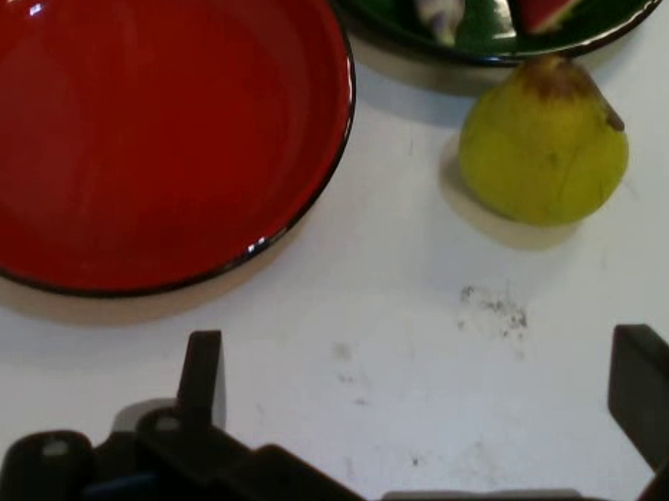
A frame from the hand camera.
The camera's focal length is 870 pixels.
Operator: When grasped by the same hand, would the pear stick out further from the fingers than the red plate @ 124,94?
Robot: no
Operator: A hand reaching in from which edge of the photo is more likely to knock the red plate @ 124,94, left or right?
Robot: left
